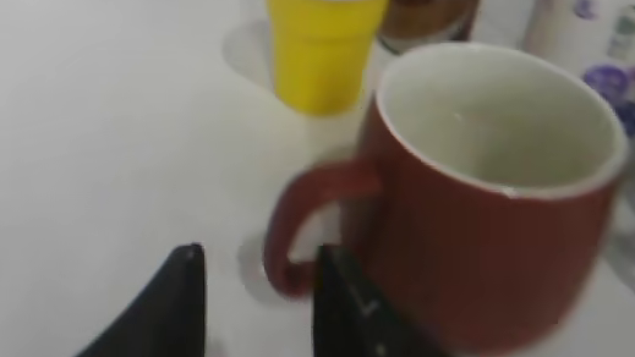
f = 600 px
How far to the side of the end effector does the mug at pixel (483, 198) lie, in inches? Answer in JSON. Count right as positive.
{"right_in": 2.7}
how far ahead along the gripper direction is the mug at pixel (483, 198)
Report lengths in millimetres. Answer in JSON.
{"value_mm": 60}
